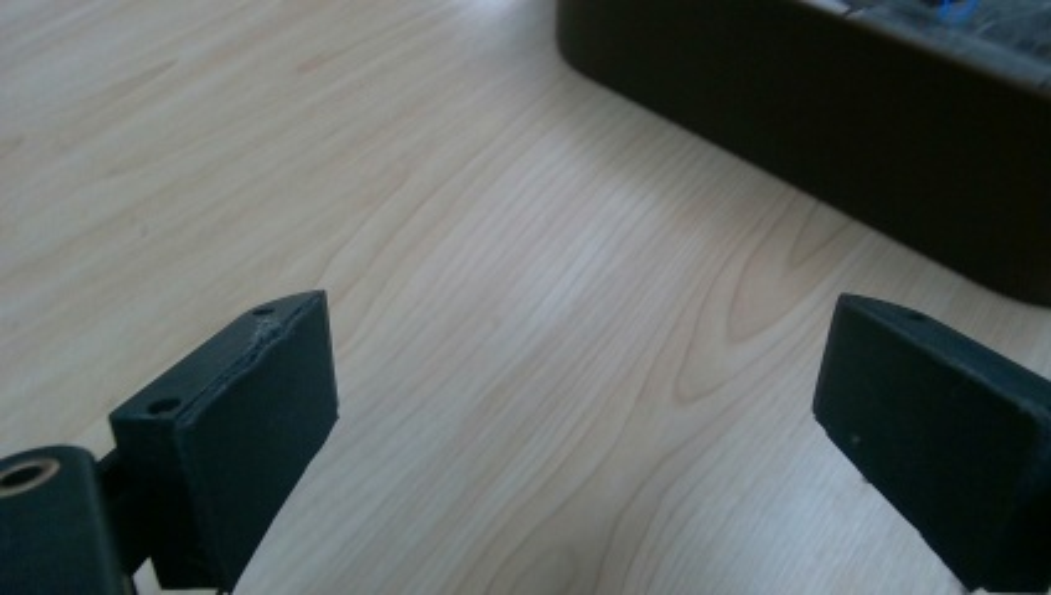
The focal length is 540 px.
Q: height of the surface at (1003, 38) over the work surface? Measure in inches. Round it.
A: 2
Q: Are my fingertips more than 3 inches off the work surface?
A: No
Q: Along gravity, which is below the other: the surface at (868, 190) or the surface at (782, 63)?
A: surface at (868, 190)
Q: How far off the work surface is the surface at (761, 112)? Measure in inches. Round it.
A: 1
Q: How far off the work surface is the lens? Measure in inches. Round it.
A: 6
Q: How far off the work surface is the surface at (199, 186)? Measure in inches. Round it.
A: 0
